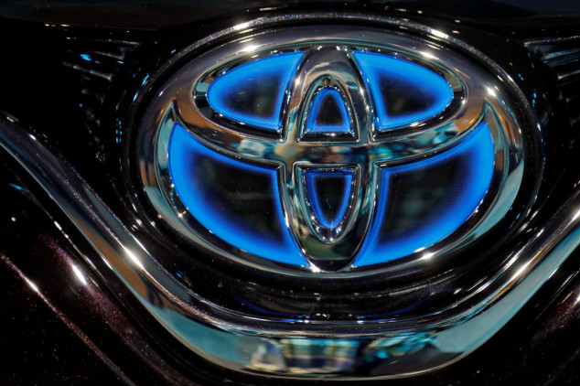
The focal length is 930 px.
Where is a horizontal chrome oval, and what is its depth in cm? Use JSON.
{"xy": [356, 148], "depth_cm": 37.5}
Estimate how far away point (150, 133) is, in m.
0.382
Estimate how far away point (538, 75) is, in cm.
37.5
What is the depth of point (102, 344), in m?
0.390
